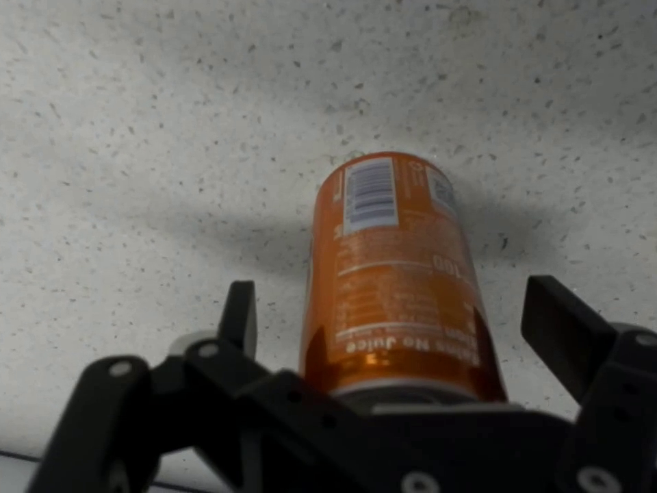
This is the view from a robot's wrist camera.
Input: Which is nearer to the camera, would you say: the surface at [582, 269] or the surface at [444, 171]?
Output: The surface at [444, 171]
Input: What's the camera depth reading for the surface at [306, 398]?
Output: About 8.8 cm
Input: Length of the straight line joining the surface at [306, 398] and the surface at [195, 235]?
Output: About 15.2 cm
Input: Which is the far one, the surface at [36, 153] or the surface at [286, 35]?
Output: The surface at [36, 153]
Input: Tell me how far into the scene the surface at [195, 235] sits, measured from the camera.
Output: About 22.6 cm
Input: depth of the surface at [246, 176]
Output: About 20.3 cm
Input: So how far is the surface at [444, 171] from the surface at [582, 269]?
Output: About 8.5 cm
